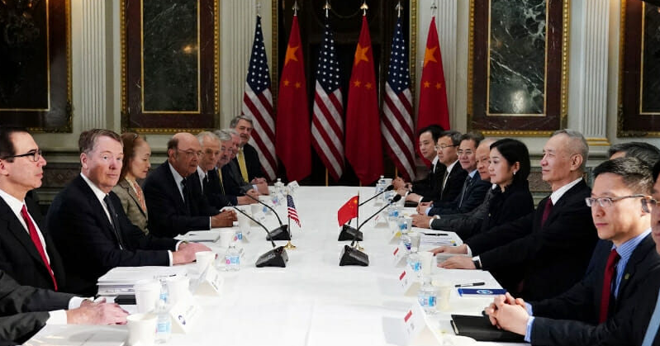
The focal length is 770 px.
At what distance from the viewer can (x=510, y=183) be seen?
4.66 m

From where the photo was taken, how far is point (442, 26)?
9.35 metres

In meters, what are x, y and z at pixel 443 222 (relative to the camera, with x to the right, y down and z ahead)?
(0.75, 0.33, 5.09)

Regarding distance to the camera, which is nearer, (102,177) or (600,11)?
(102,177)

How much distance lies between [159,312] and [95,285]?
5.46 feet

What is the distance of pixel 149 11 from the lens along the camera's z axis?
924 cm

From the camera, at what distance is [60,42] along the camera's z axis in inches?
363

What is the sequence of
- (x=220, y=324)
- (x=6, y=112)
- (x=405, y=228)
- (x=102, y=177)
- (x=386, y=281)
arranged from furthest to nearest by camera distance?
(x=6, y=112) → (x=405, y=228) → (x=102, y=177) → (x=386, y=281) → (x=220, y=324)

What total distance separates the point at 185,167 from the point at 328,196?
67.3 inches

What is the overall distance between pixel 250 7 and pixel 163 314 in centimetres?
732

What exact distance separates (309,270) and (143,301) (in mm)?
1062

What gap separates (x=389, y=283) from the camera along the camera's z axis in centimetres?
319

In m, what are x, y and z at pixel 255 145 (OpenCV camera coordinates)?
(-0.90, -0.33, 9.29)

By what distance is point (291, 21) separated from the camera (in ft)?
33.7

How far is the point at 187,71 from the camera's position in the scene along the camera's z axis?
30.7 feet

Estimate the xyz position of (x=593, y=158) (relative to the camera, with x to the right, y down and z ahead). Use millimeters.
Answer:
(3164, -170, 9334)

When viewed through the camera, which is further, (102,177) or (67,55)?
(67,55)

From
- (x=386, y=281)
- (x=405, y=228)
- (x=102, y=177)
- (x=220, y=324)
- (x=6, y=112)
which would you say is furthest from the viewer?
(x=6, y=112)

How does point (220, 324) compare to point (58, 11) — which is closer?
point (220, 324)

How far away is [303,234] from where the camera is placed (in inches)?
179

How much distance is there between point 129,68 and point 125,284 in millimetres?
6634

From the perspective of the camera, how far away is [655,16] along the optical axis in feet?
30.4

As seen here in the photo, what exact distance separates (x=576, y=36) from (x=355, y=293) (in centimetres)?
735
